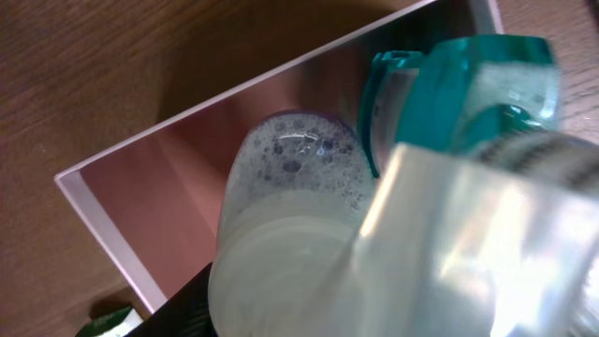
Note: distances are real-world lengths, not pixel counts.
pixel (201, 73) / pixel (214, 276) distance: 17.3 centimetres.
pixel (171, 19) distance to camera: 19.8 centimetres.
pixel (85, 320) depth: 28.7 centimetres.
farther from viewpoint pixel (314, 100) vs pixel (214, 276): Pixel (314, 100).
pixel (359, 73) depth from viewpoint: 20.2 centimetres.
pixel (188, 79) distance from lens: 21.0 centimetres.
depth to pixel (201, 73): 20.8 centimetres.
